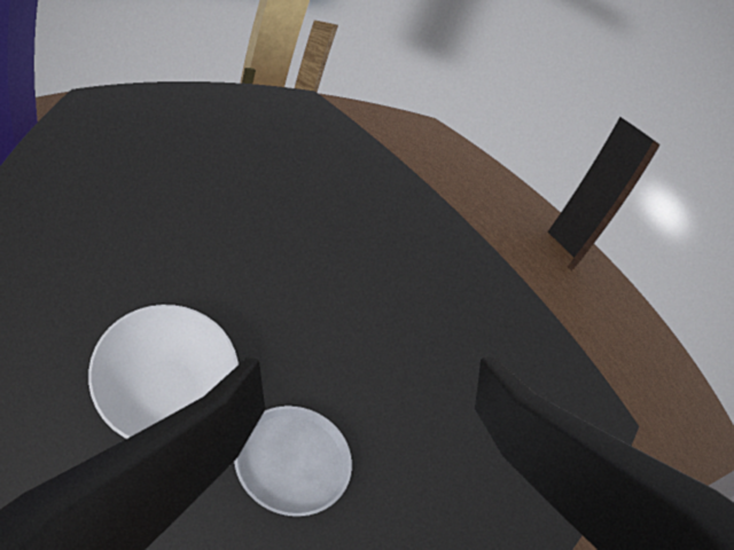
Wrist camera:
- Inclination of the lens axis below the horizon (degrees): 39
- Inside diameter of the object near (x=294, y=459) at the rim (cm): 10.7
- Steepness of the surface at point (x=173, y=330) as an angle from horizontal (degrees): 47
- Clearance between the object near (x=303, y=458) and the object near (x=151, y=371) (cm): 2.4
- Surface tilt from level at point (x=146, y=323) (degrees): 58
